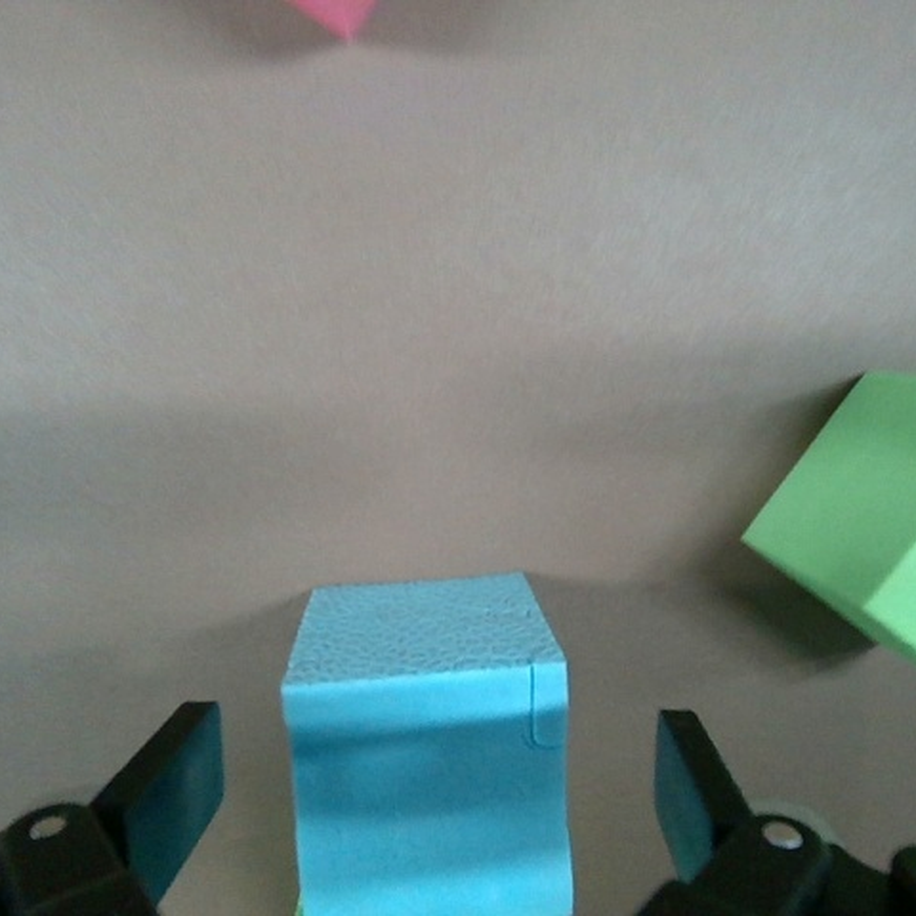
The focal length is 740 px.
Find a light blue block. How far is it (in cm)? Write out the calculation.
Pixel: (424, 687)
Edges: (292, 750), (562, 744)
Size in the image = sqrt((562 - 292)**2 + (750 - 744)**2) = 270 px
Actual size ~ 5.2 cm
Distance from the camera = focal length * actual size / size in the image = 740 * 5.2 / 270 = 14.3 cm
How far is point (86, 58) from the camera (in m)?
0.173
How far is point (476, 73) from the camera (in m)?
0.183
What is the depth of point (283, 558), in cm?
19.8
